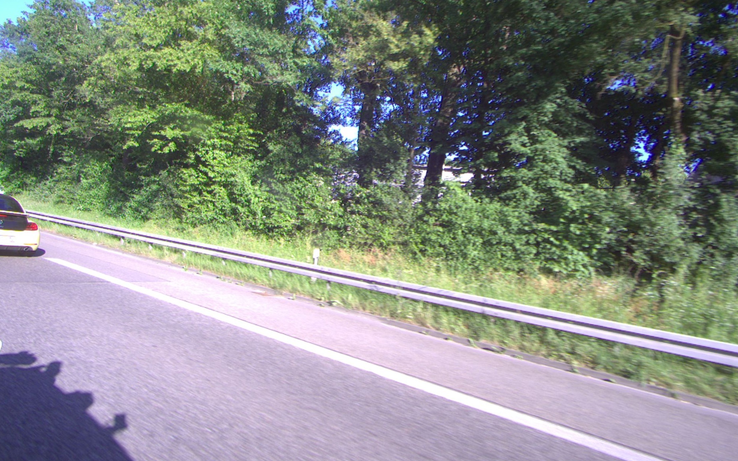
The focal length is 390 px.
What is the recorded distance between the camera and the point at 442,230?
11787 millimetres

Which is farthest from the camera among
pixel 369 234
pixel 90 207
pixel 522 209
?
pixel 90 207

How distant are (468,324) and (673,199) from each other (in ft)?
19.3

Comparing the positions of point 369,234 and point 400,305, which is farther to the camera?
point 369,234

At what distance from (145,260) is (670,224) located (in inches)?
594

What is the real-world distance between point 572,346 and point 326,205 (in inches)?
374

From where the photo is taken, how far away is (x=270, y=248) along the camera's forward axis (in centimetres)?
1508

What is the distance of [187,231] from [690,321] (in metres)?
17.8

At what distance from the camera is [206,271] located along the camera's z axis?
11.5 m

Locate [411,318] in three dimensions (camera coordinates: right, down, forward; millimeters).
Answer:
(872, 1732, 7940)

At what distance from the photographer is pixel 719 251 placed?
8.81m

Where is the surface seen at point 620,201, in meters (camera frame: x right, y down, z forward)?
(6.08, -0.67, 9.48)

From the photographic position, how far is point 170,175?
19.6 metres

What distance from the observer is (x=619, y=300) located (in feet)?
28.5

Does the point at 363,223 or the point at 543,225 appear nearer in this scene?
the point at 543,225

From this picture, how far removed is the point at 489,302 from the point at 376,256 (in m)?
5.89

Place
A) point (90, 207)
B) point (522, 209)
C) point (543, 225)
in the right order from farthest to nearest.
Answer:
point (90, 207), point (522, 209), point (543, 225)

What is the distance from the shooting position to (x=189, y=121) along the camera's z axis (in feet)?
53.5

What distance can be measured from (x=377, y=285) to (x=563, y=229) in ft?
17.7

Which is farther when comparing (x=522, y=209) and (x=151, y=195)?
(x=151, y=195)

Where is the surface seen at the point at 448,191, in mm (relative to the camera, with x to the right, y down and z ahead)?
(2672, -1238, 13127)

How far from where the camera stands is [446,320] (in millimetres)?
7680

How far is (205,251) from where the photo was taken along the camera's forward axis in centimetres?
1198
